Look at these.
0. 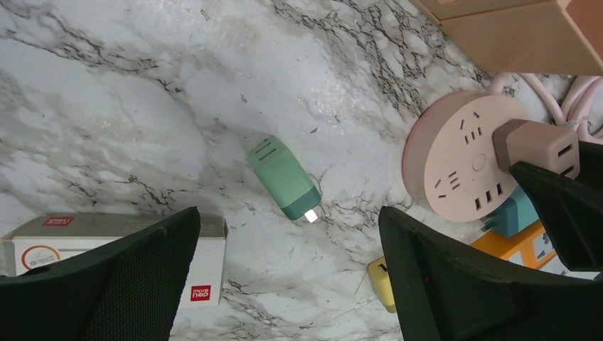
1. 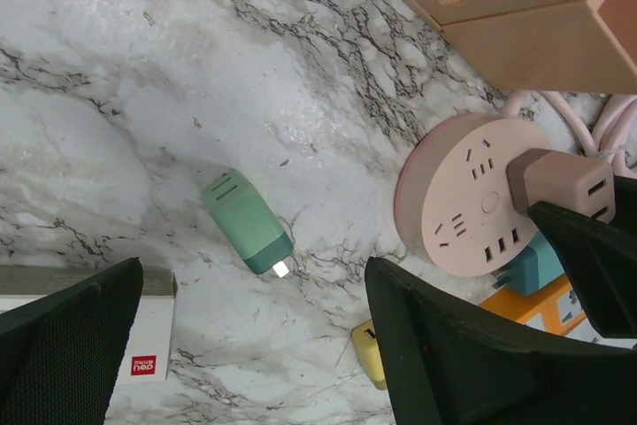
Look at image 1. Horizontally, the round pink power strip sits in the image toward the right.
